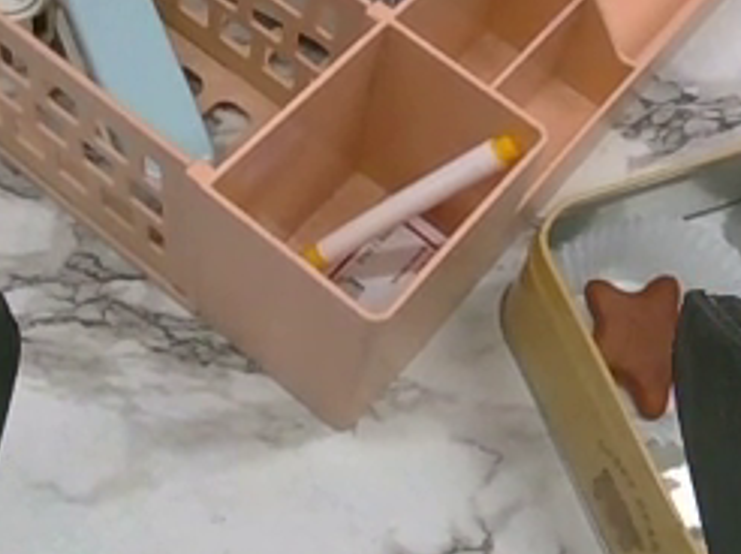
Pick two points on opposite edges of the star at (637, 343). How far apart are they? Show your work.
Real size: about 4.2 cm
Edge pixels: (633, 290), (644, 416)
Size in the image = sqrt((644 - 633)^2 + (416 - 290)^2) = 126 px
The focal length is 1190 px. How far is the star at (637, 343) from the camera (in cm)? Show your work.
Distance from the camera = focal length * real size / size in the image = 1190 * 4.2 / 126 = 39.7 cm
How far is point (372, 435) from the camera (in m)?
0.39
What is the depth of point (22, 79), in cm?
36.6
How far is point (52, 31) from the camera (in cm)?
43.4
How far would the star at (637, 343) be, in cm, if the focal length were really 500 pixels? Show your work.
Distance from the camera = focal length * real size / size in the image = 500 * 4.2 / 126 = 16.7 cm
